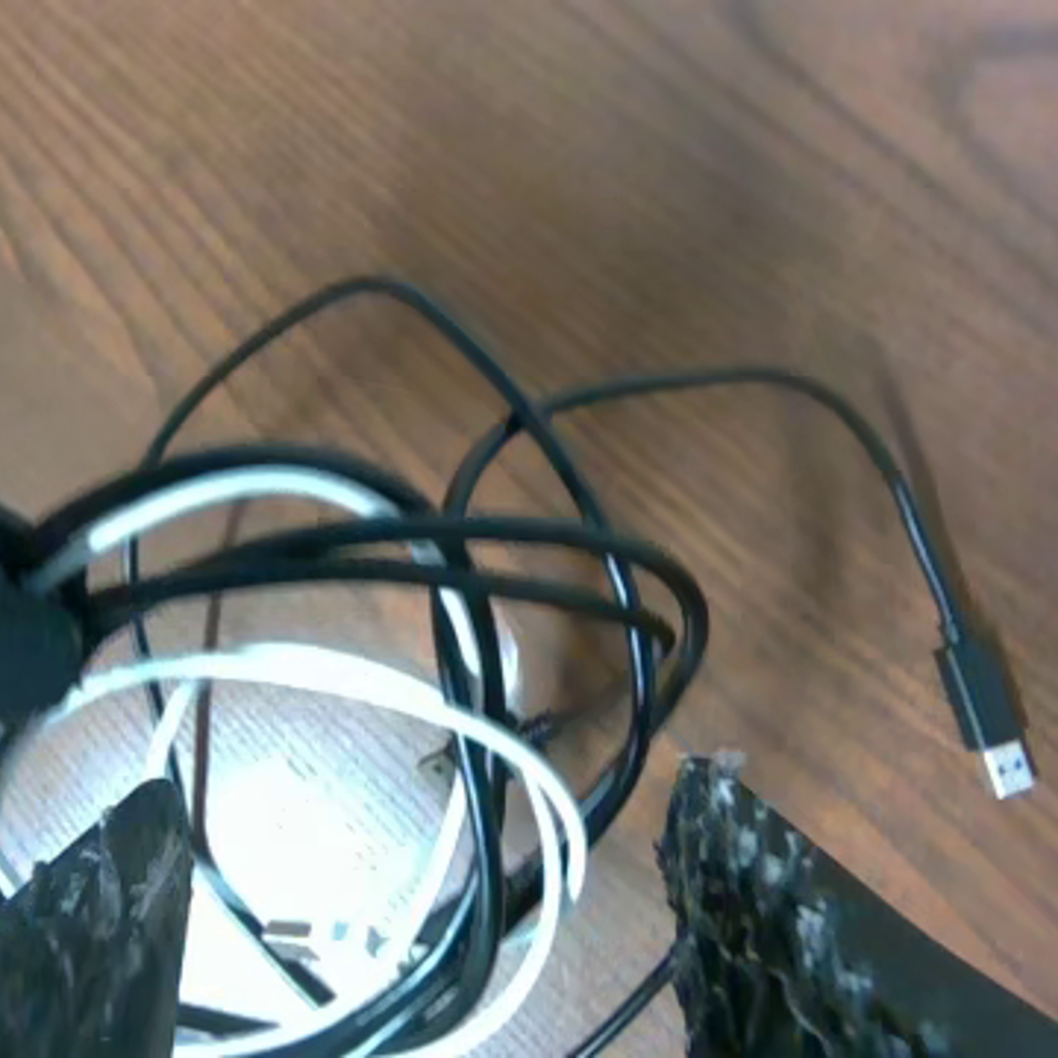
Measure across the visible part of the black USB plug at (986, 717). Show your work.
Real span: about 4.4 cm
Edges: (961, 627), (1009, 794)
Span in the image = sqrt((1009 - 961)^2 + (794 - 627)^2) = 174 px
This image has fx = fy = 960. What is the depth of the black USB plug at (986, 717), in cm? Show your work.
Distance from the camera = focal length * real span / span in the image = 960 * 4.4 / 174 = 24.3 cm
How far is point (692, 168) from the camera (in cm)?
30.6
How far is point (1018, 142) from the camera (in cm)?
28.1
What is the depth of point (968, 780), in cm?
25.0
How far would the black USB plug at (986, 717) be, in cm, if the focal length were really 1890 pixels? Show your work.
Distance from the camera = focal length * real span / span in the image = 1890 * 4.4 / 174 = 47.8 cm
